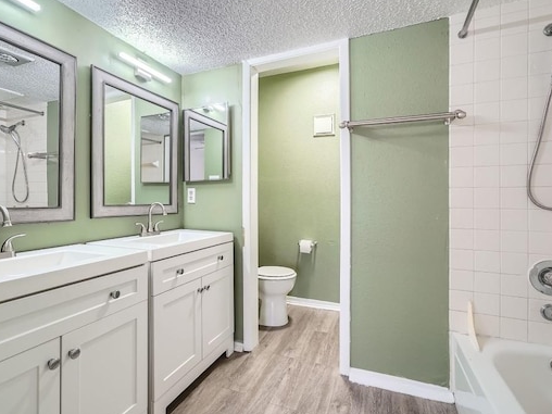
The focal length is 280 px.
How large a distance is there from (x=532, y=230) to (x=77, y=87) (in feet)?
8.26

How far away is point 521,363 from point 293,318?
5.33ft

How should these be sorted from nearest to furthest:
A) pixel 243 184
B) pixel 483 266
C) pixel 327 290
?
pixel 483 266 → pixel 243 184 → pixel 327 290

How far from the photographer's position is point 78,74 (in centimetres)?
146

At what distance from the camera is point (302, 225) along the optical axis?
289 centimetres

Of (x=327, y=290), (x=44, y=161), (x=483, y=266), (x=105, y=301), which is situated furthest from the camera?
(x=327, y=290)

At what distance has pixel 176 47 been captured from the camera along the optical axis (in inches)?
70.8

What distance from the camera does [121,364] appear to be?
116 cm

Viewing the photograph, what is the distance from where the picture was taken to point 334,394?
164 centimetres

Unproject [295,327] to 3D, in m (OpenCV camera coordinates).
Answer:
(0.16, 1.06, 2.47)

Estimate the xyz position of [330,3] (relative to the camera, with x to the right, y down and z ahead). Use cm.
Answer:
(28, -107, 144)

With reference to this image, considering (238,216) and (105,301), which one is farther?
(238,216)

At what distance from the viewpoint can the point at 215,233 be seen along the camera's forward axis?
202 cm

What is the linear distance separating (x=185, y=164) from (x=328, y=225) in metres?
1.49

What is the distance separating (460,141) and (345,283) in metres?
1.05

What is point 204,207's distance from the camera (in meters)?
2.18

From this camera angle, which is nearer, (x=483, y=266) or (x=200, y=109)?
(x=483, y=266)

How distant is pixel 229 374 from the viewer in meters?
1.79

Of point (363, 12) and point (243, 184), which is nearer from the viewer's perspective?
point (363, 12)

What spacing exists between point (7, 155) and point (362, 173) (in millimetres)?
1858

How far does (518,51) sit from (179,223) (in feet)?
7.73

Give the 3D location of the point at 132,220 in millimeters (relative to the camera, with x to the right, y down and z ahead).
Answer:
(-966, 84, 1805)

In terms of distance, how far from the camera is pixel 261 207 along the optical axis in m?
3.05
